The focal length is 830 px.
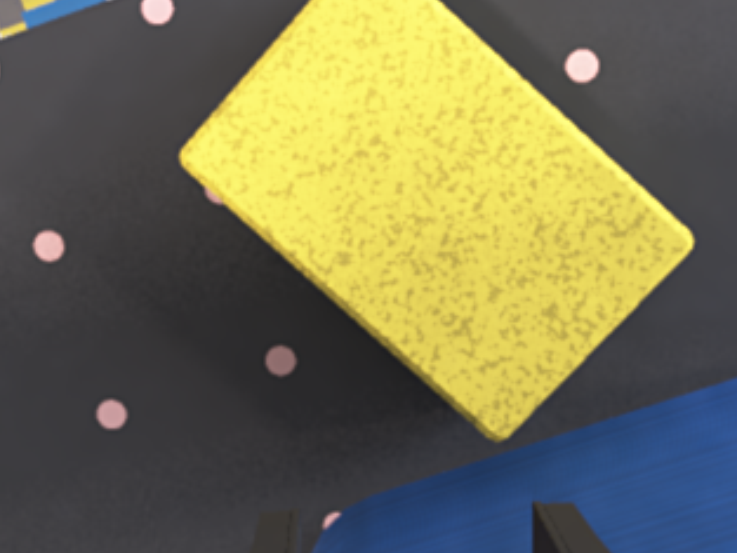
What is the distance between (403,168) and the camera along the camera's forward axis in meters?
0.18

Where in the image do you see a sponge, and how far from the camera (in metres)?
[434,194], 0.187 metres

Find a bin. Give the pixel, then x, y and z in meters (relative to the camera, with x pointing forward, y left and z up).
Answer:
[702,518], at (0.170, -0.065, -0.047)

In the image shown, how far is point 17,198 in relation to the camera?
0.699 ft

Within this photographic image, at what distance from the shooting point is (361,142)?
0.18m

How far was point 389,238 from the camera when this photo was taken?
7.41 inches

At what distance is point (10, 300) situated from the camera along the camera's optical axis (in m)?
0.22

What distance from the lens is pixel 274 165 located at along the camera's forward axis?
0.606 feet

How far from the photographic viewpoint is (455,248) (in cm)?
18.9
